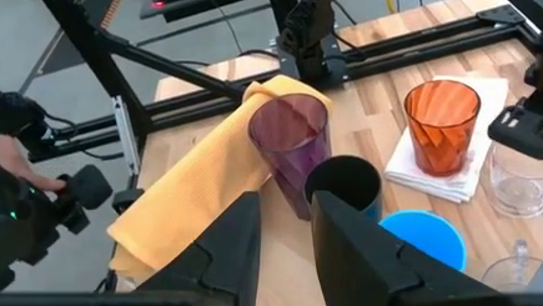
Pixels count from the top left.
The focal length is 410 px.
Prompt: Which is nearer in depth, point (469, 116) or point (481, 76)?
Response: Point (469, 116)

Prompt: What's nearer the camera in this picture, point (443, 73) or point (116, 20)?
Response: Point (443, 73)

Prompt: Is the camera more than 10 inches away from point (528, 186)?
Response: Yes

